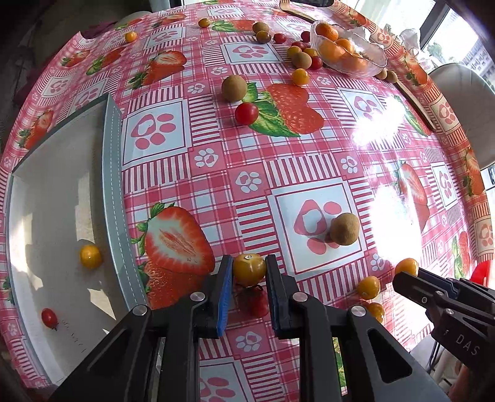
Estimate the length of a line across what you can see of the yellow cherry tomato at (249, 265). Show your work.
True size ≈ 2.1 cm
Endpoints: (249, 253), (249, 287)
Apparent size = 287 - 253 = 34 px
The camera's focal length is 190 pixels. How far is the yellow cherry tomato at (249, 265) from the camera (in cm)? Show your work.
Depth = focal length × true size / apparent size = 190 × 2.1 / 34 = 11.7 cm
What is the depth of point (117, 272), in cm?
9.1
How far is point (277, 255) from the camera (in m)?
0.137
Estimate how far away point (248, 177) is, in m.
0.149
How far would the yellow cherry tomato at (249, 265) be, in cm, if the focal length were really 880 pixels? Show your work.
Depth = focal length × true size / apparent size = 880 × 2.1 / 34 = 54.4 cm
